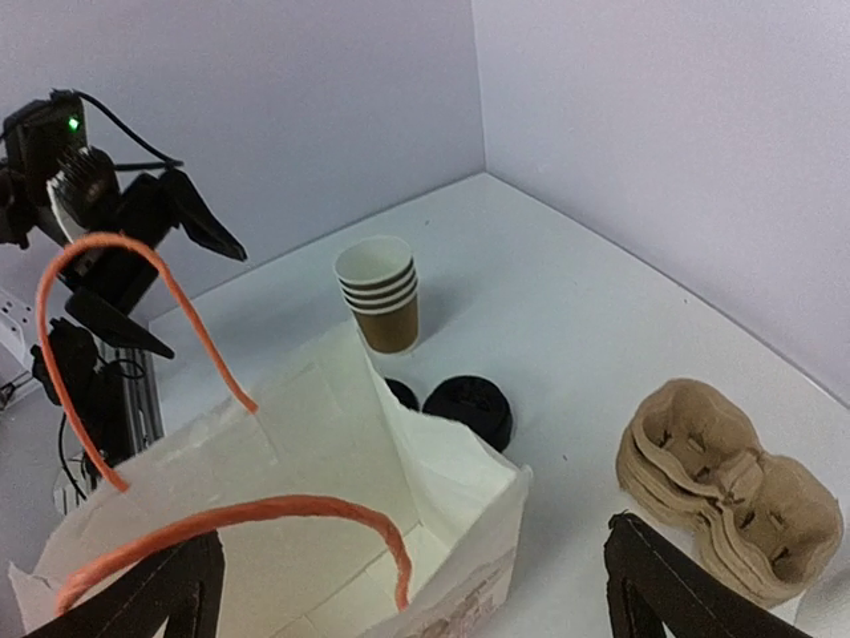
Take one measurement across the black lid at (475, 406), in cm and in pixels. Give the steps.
Actual span ≈ 8.6 cm
Edges: (437, 387), (512, 425)
Span in pixels = sqrt((512 - 437)^2 + (425 - 387)^2) = 84 px
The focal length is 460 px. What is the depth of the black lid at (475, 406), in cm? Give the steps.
Distance = focal length * actual span / span in pixels = 460 * 8.6 / 84 = 47.1 cm
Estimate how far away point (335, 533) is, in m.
0.303
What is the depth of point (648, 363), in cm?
49.6
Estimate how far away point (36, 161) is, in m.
0.243
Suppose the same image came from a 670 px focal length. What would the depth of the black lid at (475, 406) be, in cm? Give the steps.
Distance = focal length * actual span / span in pixels = 670 * 8.6 / 84 = 68.6 cm
